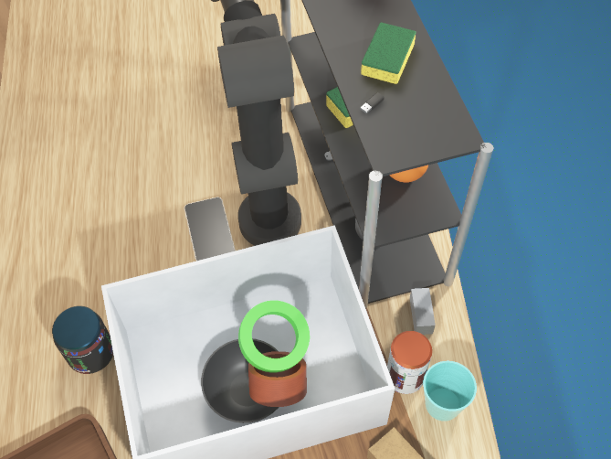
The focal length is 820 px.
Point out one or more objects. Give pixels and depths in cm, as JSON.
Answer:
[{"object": "phone", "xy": [208, 229], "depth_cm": 158.1}, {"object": "plug", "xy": [372, 102], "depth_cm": 120.8}]

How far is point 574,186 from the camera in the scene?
260.5 centimetres

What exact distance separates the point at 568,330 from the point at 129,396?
4.868ft

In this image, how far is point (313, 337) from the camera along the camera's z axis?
4.806 feet

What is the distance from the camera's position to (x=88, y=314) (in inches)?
54.28

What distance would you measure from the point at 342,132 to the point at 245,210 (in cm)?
25.6

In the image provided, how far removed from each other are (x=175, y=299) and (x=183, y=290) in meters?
0.031

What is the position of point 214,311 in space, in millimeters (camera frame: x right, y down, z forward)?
(-167, 149, 1494)

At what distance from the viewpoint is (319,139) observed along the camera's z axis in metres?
1.690

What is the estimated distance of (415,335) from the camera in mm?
1337

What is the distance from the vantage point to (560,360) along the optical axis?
2.307 metres

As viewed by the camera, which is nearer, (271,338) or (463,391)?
(463,391)

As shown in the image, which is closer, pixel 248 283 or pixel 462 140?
pixel 462 140

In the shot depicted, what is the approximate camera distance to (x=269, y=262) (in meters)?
1.419

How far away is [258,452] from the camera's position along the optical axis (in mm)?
1313

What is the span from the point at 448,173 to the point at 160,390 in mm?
1486

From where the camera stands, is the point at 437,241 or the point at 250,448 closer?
the point at 250,448

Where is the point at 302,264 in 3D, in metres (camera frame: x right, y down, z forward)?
(-0.005, 0.062, 1.459)
